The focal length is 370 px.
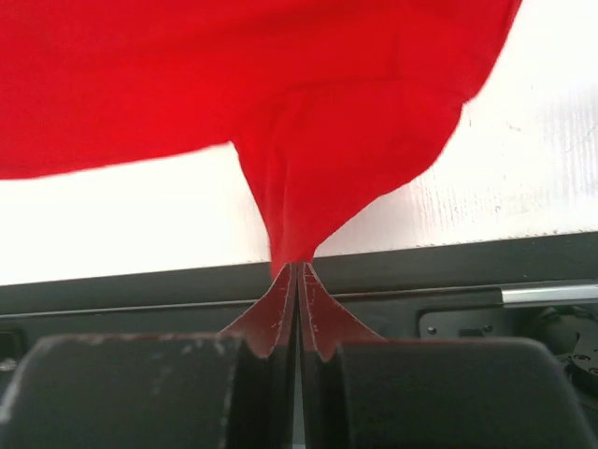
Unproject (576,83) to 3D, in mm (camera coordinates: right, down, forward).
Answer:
(189, -100, 247)

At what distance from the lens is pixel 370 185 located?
28.2cm

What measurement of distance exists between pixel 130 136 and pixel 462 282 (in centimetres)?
31.5

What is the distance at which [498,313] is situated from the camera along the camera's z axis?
276 mm

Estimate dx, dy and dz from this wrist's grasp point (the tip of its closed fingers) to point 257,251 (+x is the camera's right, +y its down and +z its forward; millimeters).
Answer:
(-36, 1, 167)

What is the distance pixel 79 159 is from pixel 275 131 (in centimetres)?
20.0

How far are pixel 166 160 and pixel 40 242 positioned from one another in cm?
17.1

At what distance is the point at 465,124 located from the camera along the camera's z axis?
0.267 m

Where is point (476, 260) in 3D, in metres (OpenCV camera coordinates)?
(0.137, 0.024, 0.282)

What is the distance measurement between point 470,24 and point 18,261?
1.541 feet

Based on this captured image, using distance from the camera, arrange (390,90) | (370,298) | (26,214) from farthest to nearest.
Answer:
(26,214)
(370,298)
(390,90)

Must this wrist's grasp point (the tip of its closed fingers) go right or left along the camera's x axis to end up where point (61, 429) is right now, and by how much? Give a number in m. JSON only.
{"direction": "left", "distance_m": 0.018}

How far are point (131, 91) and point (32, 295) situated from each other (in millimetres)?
242

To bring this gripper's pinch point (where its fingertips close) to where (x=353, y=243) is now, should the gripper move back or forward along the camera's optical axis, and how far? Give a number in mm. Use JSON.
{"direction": "forward", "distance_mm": 147}

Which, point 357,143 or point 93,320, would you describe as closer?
point 357,143

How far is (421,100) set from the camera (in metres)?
0.264

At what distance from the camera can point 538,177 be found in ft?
0.850

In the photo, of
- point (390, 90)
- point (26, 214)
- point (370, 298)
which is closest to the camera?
point (390, 90)

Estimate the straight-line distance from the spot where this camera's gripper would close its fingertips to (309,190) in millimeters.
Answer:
145

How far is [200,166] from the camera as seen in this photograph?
321 millimetres

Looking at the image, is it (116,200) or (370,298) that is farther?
(116,200)

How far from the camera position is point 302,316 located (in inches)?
3.63

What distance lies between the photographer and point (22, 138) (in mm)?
360

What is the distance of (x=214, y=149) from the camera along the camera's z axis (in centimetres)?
31.6

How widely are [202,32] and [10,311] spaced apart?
360 millimetres

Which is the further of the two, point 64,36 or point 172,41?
point 64,36

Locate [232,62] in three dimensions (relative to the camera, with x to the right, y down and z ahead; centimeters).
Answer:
(-5.5, -13.6, 29.4)
